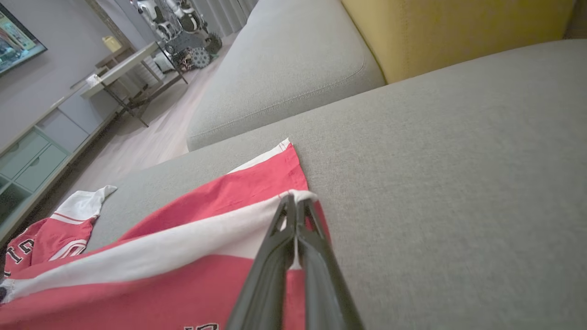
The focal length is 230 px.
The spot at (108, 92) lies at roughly 226.9 centimeters from the camera.
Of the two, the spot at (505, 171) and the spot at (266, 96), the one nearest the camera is the spot at (505, 171).
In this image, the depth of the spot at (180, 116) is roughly 181.3 centimeters.
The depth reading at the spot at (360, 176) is 24.4 centimeters.
